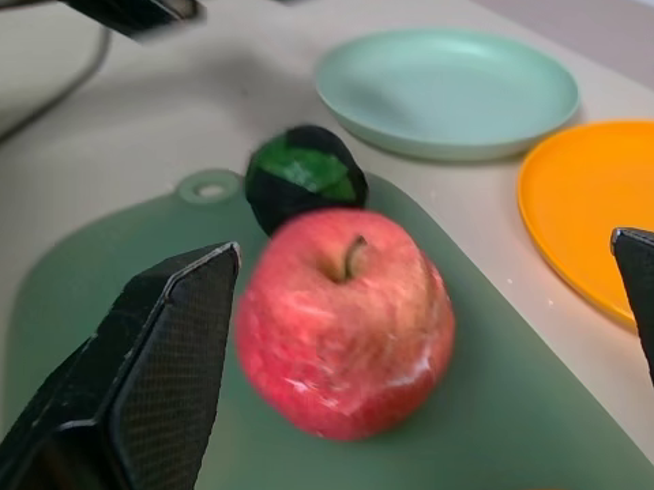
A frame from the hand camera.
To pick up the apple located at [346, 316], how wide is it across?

The apple located at [346, 316]: about 7.5 centimetres.

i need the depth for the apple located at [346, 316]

About 17.0 centimetres from the camera.

